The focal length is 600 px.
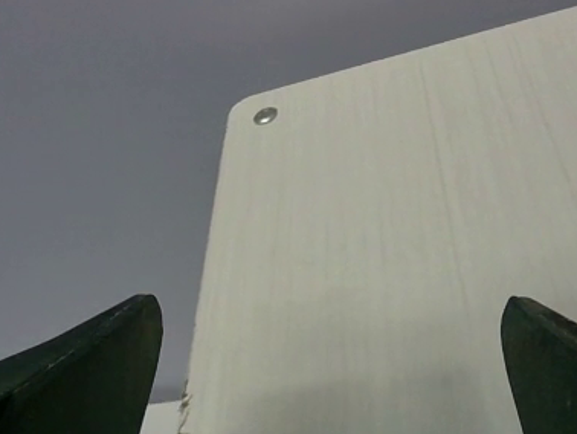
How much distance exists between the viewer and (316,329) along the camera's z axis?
199 mm

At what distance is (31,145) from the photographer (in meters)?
0.38

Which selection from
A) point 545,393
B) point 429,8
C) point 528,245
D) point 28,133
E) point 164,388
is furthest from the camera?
point 164,388

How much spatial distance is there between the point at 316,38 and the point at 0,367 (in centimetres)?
24.5

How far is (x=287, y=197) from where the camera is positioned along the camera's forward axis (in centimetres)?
24.6

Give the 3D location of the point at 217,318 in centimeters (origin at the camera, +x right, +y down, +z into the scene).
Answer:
(-2.5, 3.6, 21.8)

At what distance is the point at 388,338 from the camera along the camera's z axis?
187 mm

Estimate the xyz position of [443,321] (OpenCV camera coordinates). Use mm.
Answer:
(48, 33, 184)

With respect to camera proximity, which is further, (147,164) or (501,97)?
(147,164)

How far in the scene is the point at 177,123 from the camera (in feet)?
1.17

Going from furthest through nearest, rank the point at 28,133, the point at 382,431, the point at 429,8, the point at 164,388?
the point at 164,388
the point at 28,133
the point at 429,8
the point at 382,431

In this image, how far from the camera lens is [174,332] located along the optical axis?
0.53m

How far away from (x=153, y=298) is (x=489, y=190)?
12.4cm

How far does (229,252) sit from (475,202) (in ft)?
0.31

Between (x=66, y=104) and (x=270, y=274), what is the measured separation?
0.19 metres

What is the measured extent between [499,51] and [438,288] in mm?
122

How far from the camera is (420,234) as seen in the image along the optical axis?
0.686 ft

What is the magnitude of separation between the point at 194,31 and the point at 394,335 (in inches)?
7.74

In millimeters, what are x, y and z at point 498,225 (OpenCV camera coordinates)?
(71, 3, 199)

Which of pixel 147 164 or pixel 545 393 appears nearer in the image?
pixel 545 393

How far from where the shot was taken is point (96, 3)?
30.2cm

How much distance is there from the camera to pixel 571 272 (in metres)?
0.18

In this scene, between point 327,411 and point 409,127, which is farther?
point 409,127
